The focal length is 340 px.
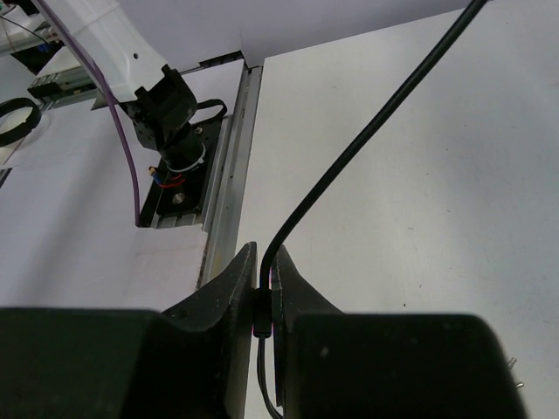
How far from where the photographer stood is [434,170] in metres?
0.40

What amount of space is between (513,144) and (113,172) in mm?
599

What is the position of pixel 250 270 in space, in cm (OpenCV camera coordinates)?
(-1.0, 1.9, 11.9)

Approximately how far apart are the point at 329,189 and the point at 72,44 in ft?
1.11

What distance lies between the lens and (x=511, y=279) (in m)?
0.31

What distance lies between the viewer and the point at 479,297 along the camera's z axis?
30.5 centimetres

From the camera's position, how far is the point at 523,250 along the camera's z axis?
0.32m

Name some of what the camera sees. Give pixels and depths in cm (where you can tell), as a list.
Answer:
- metal rail (223, 209): 46.9 cm
- cable (363, 137)

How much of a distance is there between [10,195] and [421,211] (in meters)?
0.73

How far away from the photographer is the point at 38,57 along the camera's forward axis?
1.22 m

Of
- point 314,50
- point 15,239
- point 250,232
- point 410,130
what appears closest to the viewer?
point 250,232

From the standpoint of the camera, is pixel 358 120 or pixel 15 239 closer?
pixel 358 120

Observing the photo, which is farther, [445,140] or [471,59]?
[471,59]

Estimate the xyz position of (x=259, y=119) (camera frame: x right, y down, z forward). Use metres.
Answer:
(-0.033, -0.158, 0.567)

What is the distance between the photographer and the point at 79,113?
2.595 feet

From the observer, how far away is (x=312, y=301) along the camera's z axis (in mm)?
86

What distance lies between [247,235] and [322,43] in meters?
0.48

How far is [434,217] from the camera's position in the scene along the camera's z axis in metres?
0.37
